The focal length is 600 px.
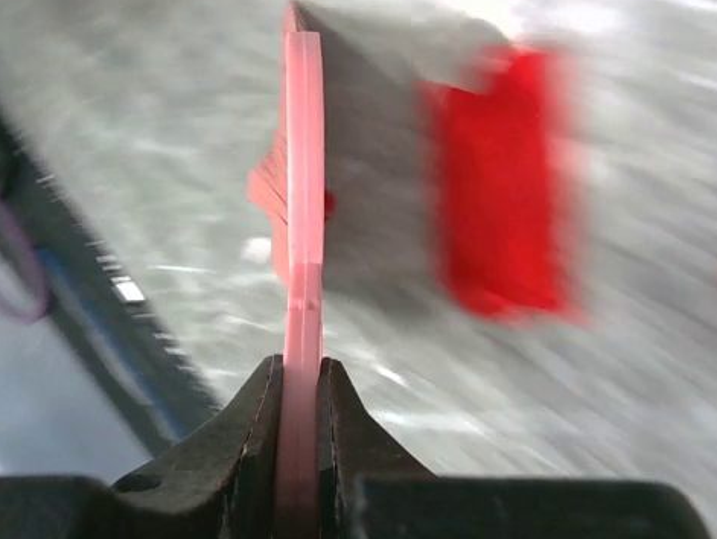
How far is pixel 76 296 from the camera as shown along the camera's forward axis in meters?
0.407

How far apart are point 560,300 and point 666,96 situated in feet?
0.247

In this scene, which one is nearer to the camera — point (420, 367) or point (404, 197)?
point (404, 197)

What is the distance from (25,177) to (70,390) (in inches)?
7.31

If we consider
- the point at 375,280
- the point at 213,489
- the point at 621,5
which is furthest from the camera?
the point at 375,280

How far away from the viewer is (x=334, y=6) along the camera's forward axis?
0.730 feet

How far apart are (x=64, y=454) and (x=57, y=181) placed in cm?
30.3

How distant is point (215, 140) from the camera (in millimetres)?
281

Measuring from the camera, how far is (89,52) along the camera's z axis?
0.305 metres

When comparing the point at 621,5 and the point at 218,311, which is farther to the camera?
the point at 218,311

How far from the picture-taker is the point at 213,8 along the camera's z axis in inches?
9.90

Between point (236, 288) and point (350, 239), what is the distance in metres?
0.085

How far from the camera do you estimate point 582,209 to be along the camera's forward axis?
20.4 cm

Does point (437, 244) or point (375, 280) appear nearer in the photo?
point (437, 244)

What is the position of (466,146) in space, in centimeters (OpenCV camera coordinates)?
(3.8, -4.3, 21.5)

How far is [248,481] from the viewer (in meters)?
0.074

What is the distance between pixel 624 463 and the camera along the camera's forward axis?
23.2 centimetres

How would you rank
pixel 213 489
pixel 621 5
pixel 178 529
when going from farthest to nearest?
pixel 621 5, pixel 213 489, pixel 178 529

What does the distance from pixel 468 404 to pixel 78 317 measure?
296 mm

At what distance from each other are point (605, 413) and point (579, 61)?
0.127 m

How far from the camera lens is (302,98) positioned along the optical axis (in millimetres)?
161

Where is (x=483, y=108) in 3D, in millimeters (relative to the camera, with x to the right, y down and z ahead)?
(42, -54, 207)

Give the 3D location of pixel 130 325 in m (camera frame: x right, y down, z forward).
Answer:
(-0.151, 0.037, 0.386)
